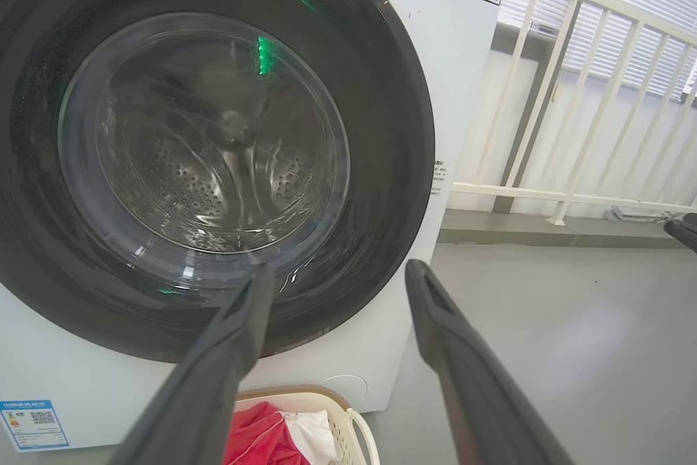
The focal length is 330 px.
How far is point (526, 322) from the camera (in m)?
1.050
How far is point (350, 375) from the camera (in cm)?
52.2
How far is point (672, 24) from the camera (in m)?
1.447
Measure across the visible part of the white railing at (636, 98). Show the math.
Physical span ≈ 89.6 cm
Edge pixels: (600, 204), (663, 20)
Span in the image = √((663 − 600)² + (204 − 20)²) = 194 px
